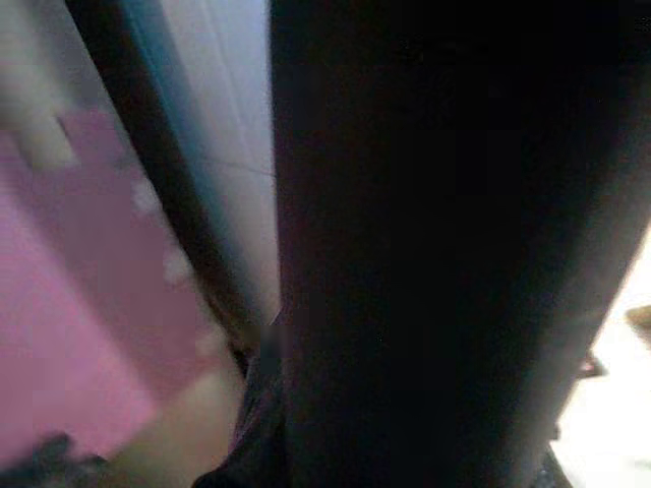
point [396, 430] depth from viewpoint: 56 millimeters.
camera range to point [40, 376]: 461 millimeters.
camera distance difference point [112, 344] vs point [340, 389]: 456 millimeters.
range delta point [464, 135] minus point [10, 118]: -351 millimeters.
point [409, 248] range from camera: 46 millimeters.
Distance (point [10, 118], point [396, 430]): 481 millimeters.
